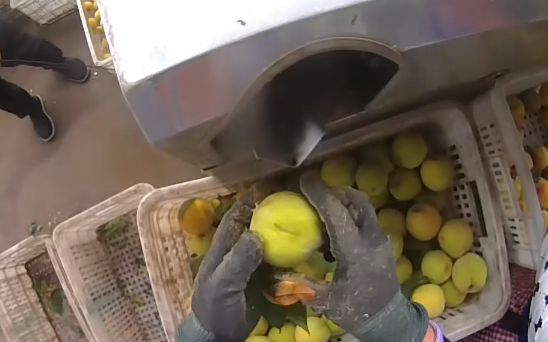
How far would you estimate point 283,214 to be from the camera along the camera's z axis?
0.964ft

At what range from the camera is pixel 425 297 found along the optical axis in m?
0.55

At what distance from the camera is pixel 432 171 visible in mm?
588

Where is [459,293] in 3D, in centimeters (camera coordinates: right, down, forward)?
(33.0, 20.3, 56.2)

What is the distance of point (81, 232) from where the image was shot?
1.09 meters

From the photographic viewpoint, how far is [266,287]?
0.33 m

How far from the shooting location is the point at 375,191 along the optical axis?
59.6cm

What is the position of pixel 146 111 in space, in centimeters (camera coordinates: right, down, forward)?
(-7.8, -3.8, 21.6)

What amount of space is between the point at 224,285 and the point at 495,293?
0.47 metres

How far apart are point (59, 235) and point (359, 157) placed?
865 millimetres

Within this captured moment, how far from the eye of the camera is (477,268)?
20.13 inches

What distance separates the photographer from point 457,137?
56.6 cm

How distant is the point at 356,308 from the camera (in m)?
0.28

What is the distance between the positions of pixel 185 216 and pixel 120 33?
1.348ft

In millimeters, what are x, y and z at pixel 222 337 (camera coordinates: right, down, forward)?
(-43, 143, 292)

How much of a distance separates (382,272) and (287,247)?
3.19 inches
